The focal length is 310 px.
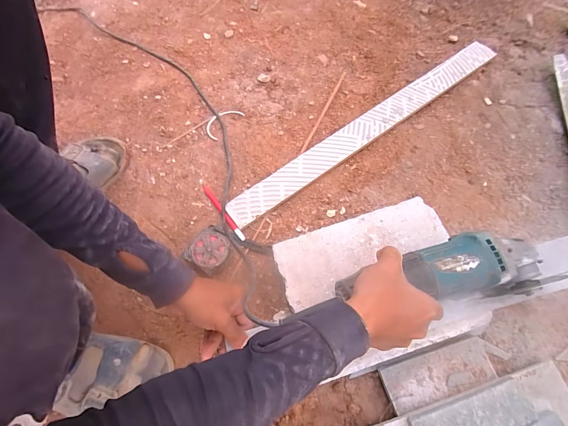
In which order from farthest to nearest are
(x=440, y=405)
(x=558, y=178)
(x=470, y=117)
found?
(x=470, y=117), (x=558, y=178), (x=440, y=405)

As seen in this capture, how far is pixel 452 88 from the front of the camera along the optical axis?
67.7cm

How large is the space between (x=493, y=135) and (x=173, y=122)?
2.163ft

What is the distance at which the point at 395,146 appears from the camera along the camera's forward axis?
0.62 meters

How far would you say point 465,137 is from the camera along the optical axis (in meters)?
0.62

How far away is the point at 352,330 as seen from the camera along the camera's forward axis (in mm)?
263

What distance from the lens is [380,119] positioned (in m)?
0.63

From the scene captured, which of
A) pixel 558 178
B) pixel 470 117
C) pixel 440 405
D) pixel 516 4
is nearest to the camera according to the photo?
pixel 440 405

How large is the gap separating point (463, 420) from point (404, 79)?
656mm

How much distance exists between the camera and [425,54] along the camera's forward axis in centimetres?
76.0

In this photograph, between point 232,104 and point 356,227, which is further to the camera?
point 232,104

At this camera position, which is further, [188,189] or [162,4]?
[162,4]

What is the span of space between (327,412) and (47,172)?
0.45m

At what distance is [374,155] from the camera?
2.012 ft

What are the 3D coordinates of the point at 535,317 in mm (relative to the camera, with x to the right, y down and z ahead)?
(376, 156, 468)

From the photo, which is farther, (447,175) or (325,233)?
(447,175)

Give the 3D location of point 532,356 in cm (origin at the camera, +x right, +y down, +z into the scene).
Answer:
(35.3, 20.4, 44.4)

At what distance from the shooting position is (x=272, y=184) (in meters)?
0.58

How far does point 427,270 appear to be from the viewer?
0.34 metres

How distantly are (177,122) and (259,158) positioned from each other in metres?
0.21

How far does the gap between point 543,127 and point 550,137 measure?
0.03 meters

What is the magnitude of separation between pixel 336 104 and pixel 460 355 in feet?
1.70

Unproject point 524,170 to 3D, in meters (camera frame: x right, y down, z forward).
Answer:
(0.448, -0.080, 0.582)
